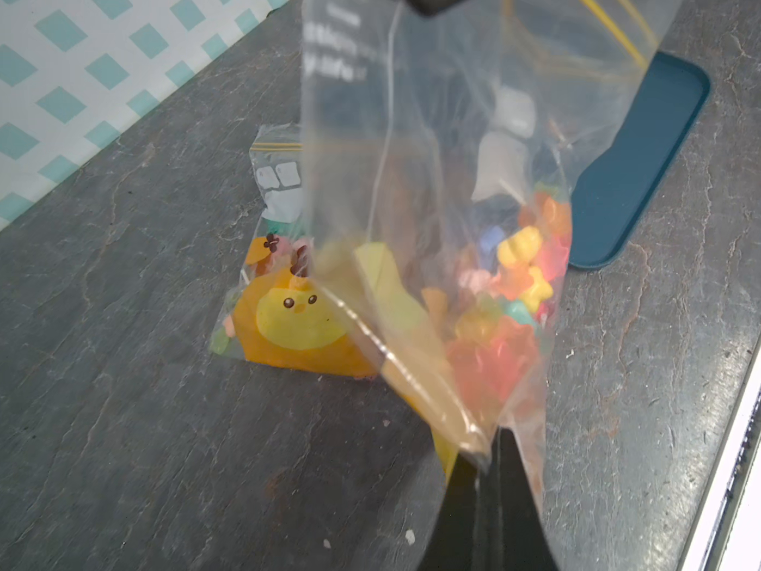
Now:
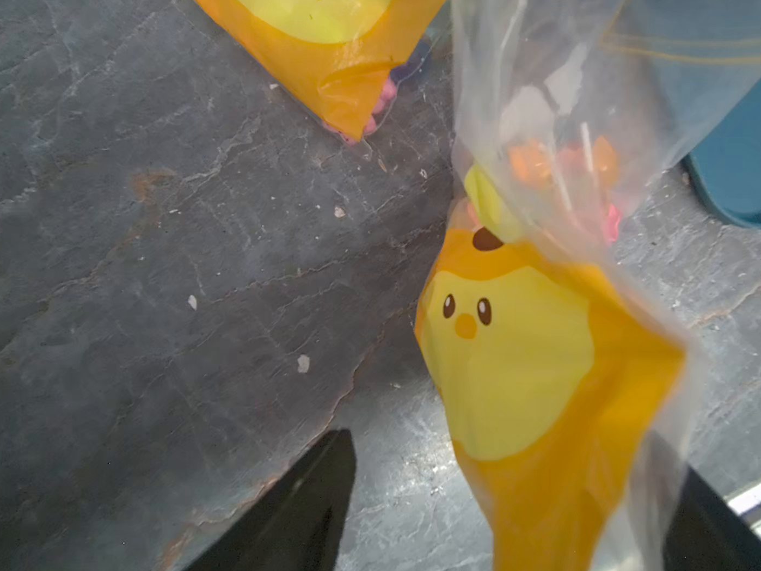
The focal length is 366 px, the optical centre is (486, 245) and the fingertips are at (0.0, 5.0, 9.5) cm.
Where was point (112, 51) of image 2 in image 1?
[229, 422]
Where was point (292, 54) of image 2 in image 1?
[324, 355]
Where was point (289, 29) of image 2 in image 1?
[318, 344]
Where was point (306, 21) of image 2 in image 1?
[325, 334]
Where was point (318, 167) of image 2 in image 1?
[363, 405]
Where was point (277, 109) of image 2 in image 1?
[327, 389]
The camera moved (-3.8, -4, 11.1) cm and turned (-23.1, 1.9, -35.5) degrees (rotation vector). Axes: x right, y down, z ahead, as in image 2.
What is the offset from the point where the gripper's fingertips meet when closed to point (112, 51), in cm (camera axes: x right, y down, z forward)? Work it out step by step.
Match in image 1: (229, 422)
Lens distortion: small
With the camera's turn undone = (229, 422) rotated by (23.1, -1.9, 35.5) degrees = (205, 93)
Shift in x = 205 - 112 = 93 px
Pixels from centre = 205 - 486 = -281 px
Depth = (focal length × move right - pixels from centre × move ahead) / shift = (366 × (-3.8) - (-281) × 11.1) / 93 = (-1390.8 - (-3119.1)) / 93 = 1728.3 / 93 = 18.6 cm
Right of the camera ≈ -19.1 cm
Down from the camera ≈ -9.3 cm
From the fingertips = (right, down, depth) - fingertips = (-19.1, -9.3, 18.6) - (0.0, 5.0, 9.5) = (-19.1, -14.3, 9.1) cm
Between the fingers? no
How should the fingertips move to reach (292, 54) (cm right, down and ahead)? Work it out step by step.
Match in image 1: (324, 355)
Lens distortion: small, but non-square pixels can throw off triangulation
Depth by eye ≈ 15.9 cm
Right of the camera ≈ -8.5 cm
Down from the camera ≈ -7.8 cm
From the fingertips = (right, down, depth) - fingertips = (-8.5, -7.8, 15.9) - (0.0, 5.0, 9.5) = (-8.5, -12.8, 6.4) cm
Between the fingers? no
